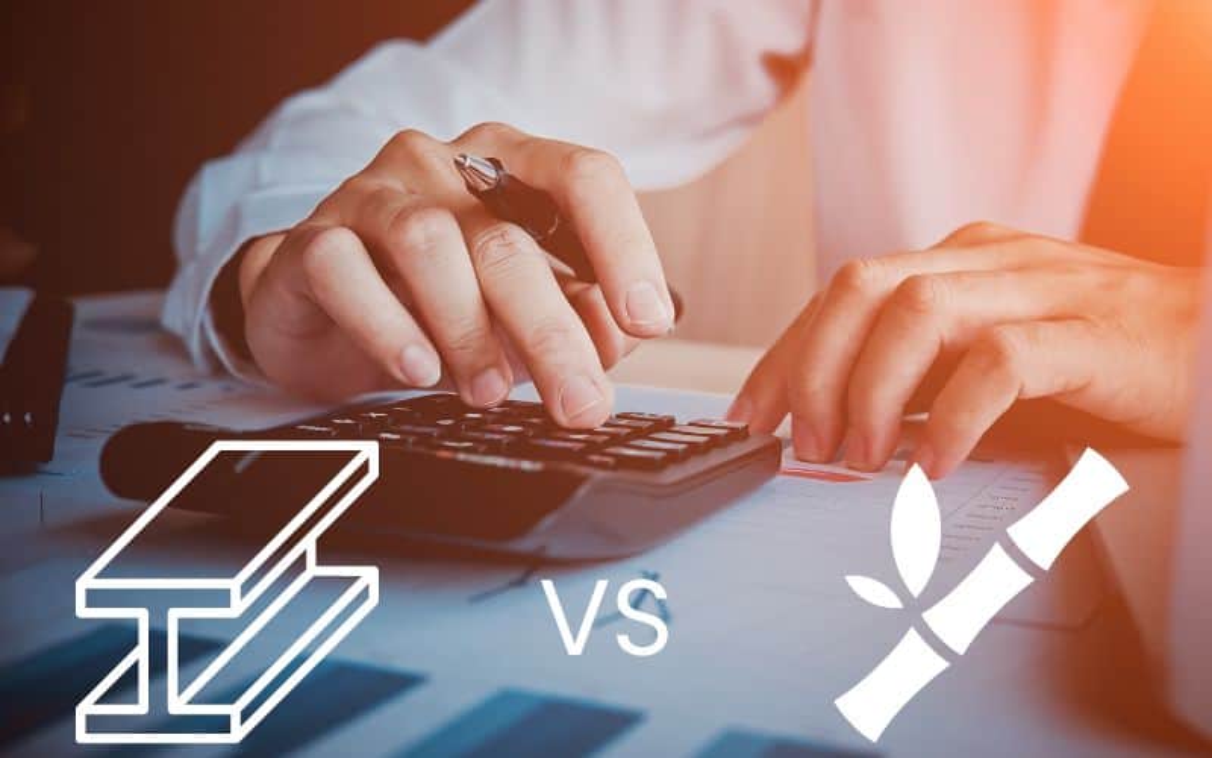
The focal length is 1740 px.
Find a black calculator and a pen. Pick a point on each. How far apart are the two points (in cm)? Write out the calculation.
Black calculator: pixel (488, 475), depth: about 42.9 cm
Pen: pixel (531, 214), depth: about 57.2 cm
Difference in the image plane: about 7.8 cm
Depth difference = 57.2 - 42.9 = 14.3 cm
Straight-line distance = sqrt(difference in the image plane^2 + depth difference^2) = sqrt(7.8^2 + 14.3^2) = 16.3 cm
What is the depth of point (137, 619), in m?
0.411
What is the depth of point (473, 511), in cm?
42.3
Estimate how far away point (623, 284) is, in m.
0.558
